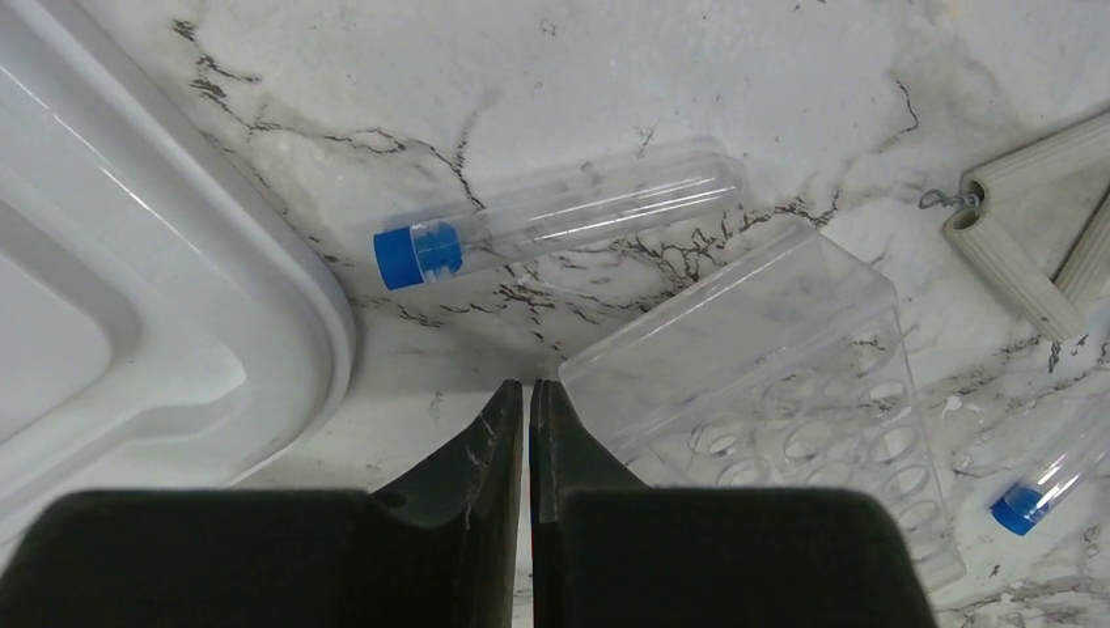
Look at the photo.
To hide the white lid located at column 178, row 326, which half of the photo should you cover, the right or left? Left
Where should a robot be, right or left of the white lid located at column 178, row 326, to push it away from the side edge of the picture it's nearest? Left
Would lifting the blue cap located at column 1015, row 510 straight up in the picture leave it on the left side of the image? No
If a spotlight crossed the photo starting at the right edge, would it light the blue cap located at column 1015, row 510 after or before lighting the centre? Before
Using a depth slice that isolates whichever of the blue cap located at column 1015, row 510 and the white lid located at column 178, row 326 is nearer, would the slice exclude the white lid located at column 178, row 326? No
